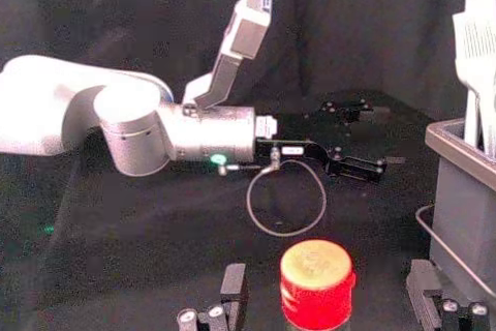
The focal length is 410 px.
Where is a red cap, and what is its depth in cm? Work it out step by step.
Pixel: (318, 278)
Endpoints: (280, 286), (353, 286)
Apparent size = 353 - 280 = 73 px
True size ≈ 2.9 cm
Depth = focal length × true size / apparent size = 410 × 2.9 / 73 = 16.3 cm
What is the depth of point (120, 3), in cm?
72.5
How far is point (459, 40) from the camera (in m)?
0.273
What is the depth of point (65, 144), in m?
0.393
